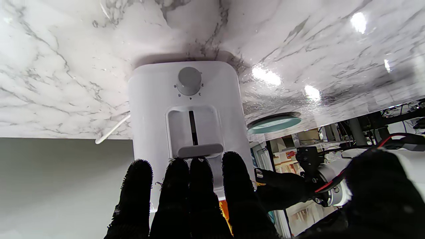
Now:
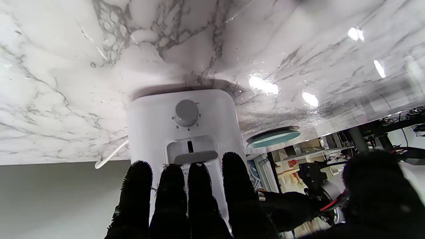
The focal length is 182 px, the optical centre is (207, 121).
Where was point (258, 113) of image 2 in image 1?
[260, 94]
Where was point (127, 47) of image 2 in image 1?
[130, 5]
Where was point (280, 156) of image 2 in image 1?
[279, 147]
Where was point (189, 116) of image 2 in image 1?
[192, 82]
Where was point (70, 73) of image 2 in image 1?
[71, 33]
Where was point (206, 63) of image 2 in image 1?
[211, 30]
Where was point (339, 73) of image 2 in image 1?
[345, 53]
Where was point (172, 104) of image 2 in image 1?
[175, 72]
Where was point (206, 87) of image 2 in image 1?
[209, 58]
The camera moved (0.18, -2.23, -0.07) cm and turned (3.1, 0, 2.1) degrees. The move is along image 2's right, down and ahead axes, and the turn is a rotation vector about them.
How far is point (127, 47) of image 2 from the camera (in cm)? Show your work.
Same point in image 1: (130, 5)
Lens distortion: small
With the camera's turn undone = (130, 5) rotated by (-3.1, 0, -2.1) degrees = (129, 21)
Parallax in y = 21 − 47 = -26 px
Pixels from centre = 21 − 121 = -100 px
Depth = (focal length × move down − pixels from centre × move ahead) ÷ parallax = (182 × (-2.23) − (-100) × (-0.07)) ÷ (-26) = (-405.86 − 7) ÷ (-26) = -412.86 ÷ (-26) = 15.9 cm
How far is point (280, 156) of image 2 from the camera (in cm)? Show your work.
Same point in image 1: (279, 147)
Lens distortion: small
With the camera's turn undone = (279, 147) rotated by (-3.1, 0, -2.1) degrees = (281, 154)
Parallax in y = 154 − 156 = -2 px, too small to triangulate
Estimated depth ≈ 277.6 cm
